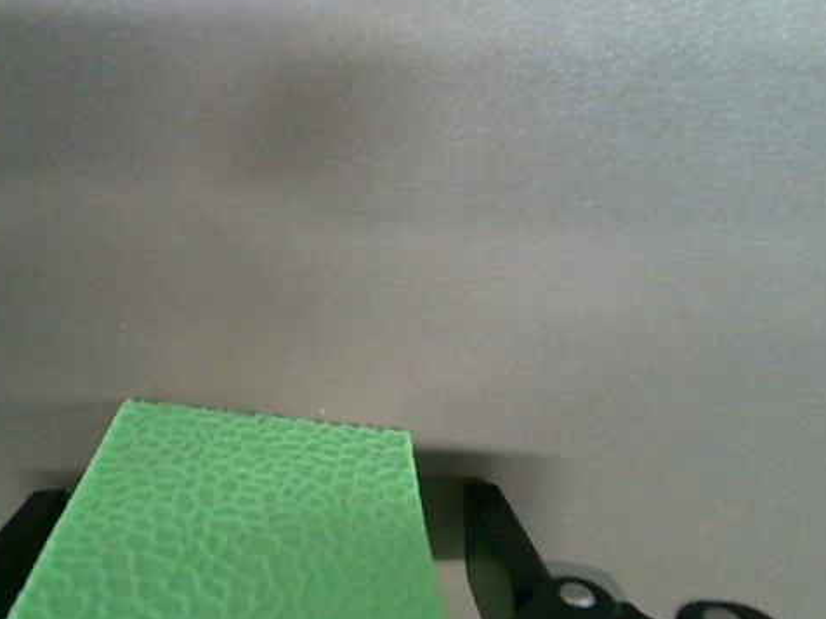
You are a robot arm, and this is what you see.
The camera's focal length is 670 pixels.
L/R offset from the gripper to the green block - left: 6 mm
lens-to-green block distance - 113 mm
